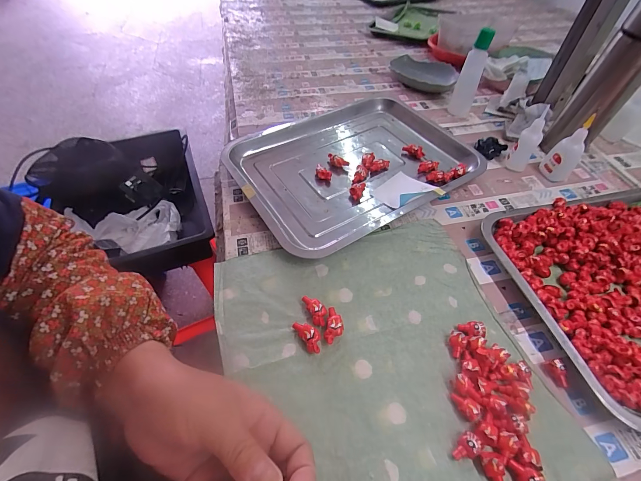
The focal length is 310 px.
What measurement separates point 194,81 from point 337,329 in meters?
2.624

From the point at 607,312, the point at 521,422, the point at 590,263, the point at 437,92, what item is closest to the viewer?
the point at 521,422

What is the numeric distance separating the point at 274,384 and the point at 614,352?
1.077ft

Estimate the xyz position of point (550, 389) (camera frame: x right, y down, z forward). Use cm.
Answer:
(22.0, 14.3, 29.9)

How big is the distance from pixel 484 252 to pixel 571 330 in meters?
0.119

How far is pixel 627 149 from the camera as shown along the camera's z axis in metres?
0.529

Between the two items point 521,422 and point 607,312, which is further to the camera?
point 607,312

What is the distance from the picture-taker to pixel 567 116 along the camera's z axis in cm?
48.2

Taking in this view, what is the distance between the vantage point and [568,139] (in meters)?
0.444

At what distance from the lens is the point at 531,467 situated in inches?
9.82

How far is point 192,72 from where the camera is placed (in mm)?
2471

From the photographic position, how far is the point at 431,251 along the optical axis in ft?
1.304

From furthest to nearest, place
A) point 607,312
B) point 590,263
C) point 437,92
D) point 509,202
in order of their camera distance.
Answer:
point 437,92, point 509,202, point 590,263, point 607,312

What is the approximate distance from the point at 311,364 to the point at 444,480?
0.141 m

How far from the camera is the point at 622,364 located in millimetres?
299

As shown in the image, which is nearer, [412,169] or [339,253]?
[339,253]

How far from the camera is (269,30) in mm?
920

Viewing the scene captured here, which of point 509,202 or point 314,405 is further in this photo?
point 509,202

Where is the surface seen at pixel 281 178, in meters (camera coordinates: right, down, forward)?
(-0.059, -0.094, 0.475)

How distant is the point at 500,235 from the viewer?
395 mm

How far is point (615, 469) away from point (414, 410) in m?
0.166

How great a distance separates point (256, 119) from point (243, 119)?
0.024 m

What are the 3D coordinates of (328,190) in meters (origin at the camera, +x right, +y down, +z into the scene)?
(0.011, -0.074, 0.468)
